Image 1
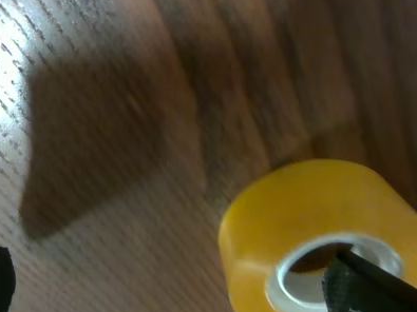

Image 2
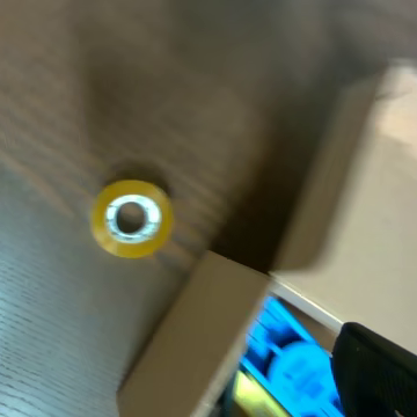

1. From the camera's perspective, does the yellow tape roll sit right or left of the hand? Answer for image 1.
right
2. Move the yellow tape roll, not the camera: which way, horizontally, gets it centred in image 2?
right
